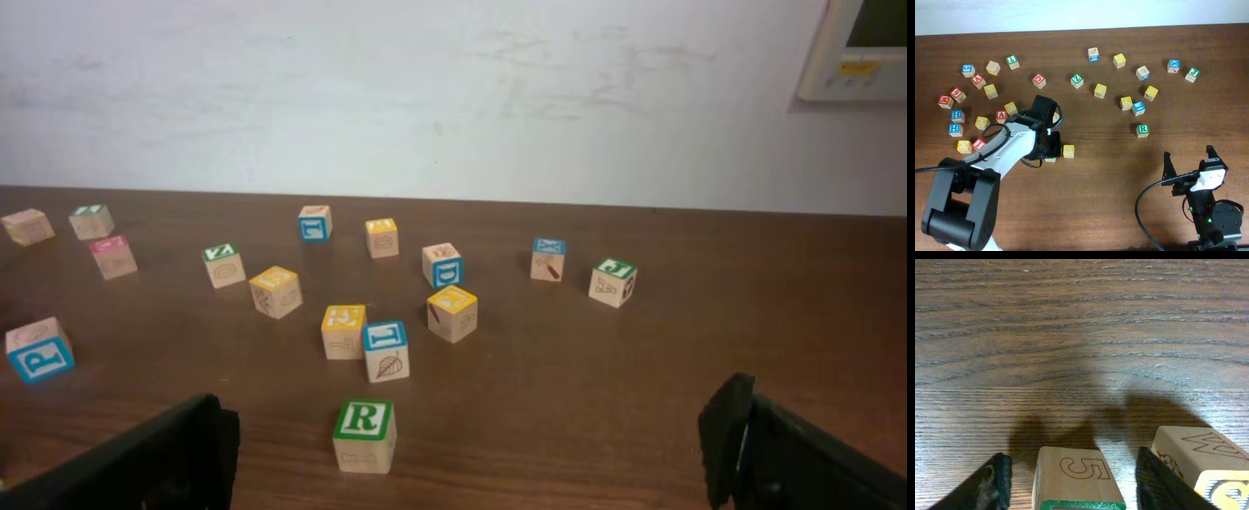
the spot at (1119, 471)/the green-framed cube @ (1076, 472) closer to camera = the green-framed cube @ (1076, 472)
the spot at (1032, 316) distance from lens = 8.2 cm
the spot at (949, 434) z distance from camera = 9.1 cm
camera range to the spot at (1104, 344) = 9.1 cm
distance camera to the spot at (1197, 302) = 9.2 cm
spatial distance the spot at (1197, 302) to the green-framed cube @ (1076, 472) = 8.1 cm
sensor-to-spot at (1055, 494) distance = 7.3 cm
